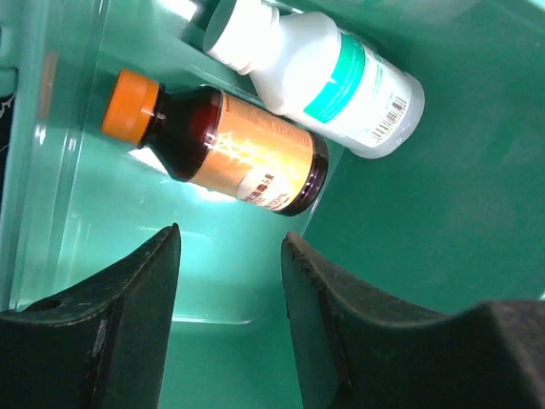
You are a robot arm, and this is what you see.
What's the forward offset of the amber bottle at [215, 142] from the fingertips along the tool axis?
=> The amber bottle at [215, 142] lies ahead of the gripper tips, along the gripper axis, by 3.5 cm.
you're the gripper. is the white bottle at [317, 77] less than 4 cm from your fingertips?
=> Nope.
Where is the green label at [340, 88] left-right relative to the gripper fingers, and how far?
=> The left/right gap between the gripper fingers and the green label at [340, 88] measures 4.8 cm right.
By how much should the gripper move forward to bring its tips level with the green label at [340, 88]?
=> The fingertips would draw level with the green label at [340, 88] after a forward move of 5.7 cm.
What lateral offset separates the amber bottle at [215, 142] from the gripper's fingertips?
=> The lateral shift required before the jaws line up with the amber bottle at [215, 142] is 0.6 cm left.
